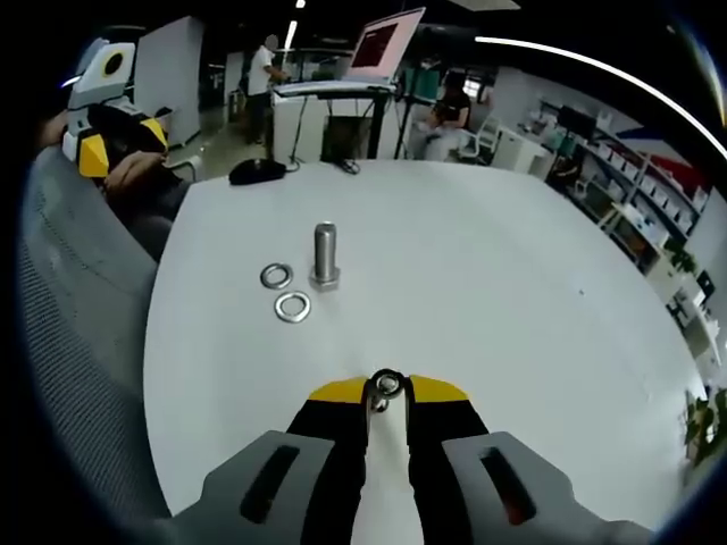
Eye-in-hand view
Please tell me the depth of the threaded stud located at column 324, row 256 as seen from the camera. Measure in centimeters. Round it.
Approximately 21 centimeters.

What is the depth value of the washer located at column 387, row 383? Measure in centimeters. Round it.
Approximately 12 centimeters.

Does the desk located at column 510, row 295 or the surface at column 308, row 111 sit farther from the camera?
The surface at column 308, row 111.

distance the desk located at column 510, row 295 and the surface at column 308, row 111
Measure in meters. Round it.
Approximately 2.03 meters.

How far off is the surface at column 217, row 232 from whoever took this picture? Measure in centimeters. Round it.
Approximately 27 centimeters.

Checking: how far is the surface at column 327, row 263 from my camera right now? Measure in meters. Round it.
Approximately 0.22 meters.

